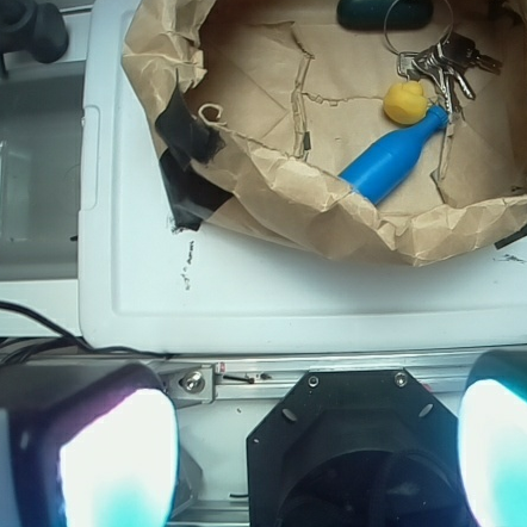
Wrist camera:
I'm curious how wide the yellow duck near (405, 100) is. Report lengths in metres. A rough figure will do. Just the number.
0.03
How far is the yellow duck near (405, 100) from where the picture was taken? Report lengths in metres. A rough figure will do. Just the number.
0.28
